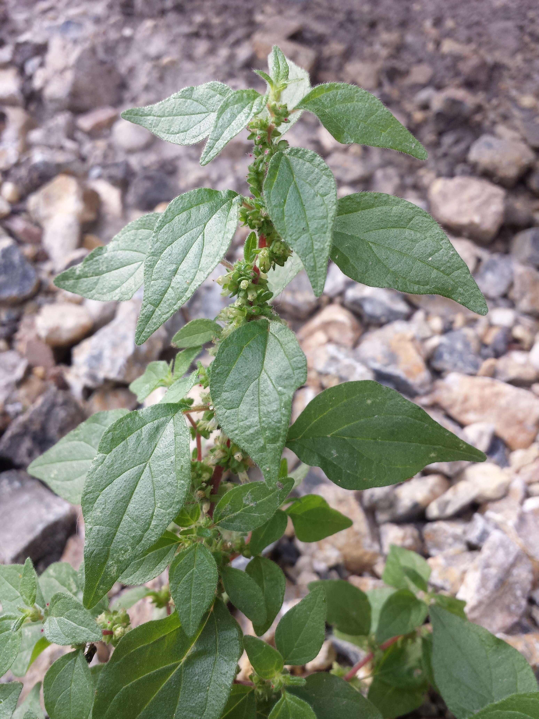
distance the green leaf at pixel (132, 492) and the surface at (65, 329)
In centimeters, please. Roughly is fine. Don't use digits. Sixteen centimetres
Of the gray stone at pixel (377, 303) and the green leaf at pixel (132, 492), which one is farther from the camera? The gray stone
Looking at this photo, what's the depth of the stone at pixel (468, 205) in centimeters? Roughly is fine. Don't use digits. Thirty-three centimetres
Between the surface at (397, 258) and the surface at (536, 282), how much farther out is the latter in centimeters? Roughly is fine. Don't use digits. Fifteen centimetres
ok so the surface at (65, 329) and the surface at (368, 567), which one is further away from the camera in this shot The surface at (65, 329)
